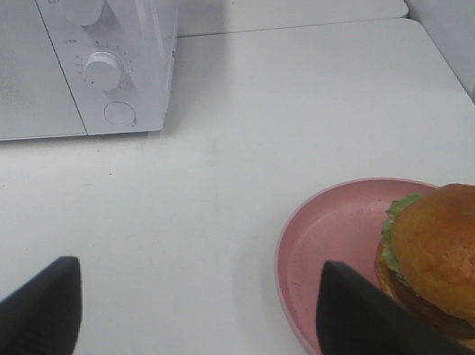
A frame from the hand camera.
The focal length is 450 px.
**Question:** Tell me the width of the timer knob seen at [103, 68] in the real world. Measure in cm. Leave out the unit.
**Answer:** 3.8

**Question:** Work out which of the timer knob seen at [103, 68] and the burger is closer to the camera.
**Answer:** burger

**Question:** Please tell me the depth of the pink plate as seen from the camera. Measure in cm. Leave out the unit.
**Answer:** 41.7

